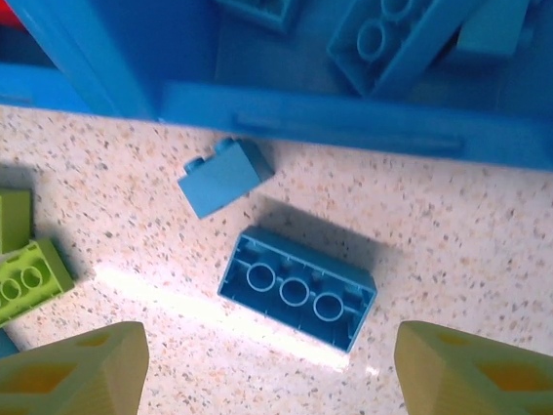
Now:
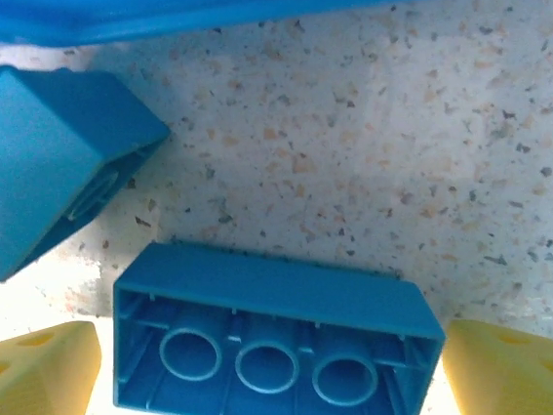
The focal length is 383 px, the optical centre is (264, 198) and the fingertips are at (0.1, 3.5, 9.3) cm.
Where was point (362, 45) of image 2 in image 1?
[370, 160]
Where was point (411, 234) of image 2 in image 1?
[377, 253]
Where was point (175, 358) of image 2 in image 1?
[252, 278]
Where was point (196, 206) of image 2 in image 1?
[275, 213]
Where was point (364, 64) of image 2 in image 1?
[369, 169]
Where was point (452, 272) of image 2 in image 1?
[393, 278]
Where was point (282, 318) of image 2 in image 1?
[308, 267]
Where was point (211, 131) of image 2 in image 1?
[293, 180]
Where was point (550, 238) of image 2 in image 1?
[444, 272]
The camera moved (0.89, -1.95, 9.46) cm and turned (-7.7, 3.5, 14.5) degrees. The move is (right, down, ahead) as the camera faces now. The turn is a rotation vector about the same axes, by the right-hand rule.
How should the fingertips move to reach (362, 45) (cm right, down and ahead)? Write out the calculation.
Same point in image 1: (370, 160)
Lens distortion: too large to triangulate
Estimated depth ≈ 7.9 cm
Right of the camera = (x − centre x) × depth / focal length = (362 − 264) × 7.9 / 383 = 2.0 cm
Down from the camera = (y − centre y) × depth / focal length = (45 − 198) × 7.9 / 383 = -3.2 cm
From the fingertips = (right, down, depth) − fingertips = (2.0, -3.2, 7.9) − (0.1, 3.5, 9.3) = (1.9, -6.7, -1.4) cm
If I closed now, would that point be between the fingertips? no
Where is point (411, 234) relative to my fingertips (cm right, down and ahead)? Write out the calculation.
Same point in image 1: (377, 253)
Lens distortion: small
Without the rotation = (377, 253) rotated by (7.7, -3.5, -14.5) degrees = (355, 175)
Parallax in y = 175 − 234 = -59 px
Pixels from centre = 175 − 198 = -23 px
Depth = (focal length × move down − pixels from centre × move ahead) / parallax = (383 × (-1.95) − (-23) × 9.46) / (-59) = (-746.85 − (-217.58)) / (-59) = -529.27 / (-59) = 9.0 cm
Right of the camera = (x − centre x) × depth / focal length = (411 − 264) × 9.0 / 383 = 3.5 cm
Down from the camera = (y − centre y) × depth / focal length = (234 − 198) × 9.0 / 383 = 0.8 cm
From the fingertips = (right, down, depth) − fingertips = (3.5, 0.8, 9.0) − (0.1, 3.5, 9.3) = (3.4, -2.7, -0.3) cm
If I closed now, would that point be between the fingertips? no
